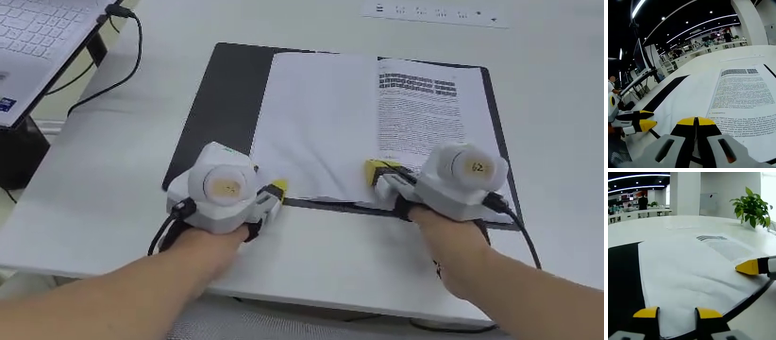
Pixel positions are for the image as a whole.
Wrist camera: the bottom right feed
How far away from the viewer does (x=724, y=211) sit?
9.271ft

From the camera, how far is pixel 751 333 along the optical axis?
88mm

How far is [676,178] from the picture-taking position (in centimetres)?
223.3

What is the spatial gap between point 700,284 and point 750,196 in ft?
2.98

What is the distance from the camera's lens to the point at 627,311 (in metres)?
0.10

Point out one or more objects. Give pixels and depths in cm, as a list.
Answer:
- blank page (685,276): 17.5 cm
- potted plant (752,207): 68.4 cm

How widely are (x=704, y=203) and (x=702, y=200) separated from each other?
135 mm

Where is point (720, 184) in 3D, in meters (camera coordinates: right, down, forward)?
(0.997, -2.282, 2.648)

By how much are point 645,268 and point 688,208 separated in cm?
292.2

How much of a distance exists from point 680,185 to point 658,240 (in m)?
2.72

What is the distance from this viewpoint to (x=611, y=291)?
0.12m

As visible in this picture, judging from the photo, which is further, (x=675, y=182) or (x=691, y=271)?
(x=675, y=182)

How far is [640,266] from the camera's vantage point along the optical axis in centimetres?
19.3

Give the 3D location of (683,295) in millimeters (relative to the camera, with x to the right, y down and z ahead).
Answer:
(-11, 55, 139)

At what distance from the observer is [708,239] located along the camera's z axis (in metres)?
0.35

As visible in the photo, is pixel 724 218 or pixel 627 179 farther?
pixel 627 179

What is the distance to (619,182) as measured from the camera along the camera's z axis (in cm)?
357.2

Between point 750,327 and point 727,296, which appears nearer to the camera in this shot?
point 750,327
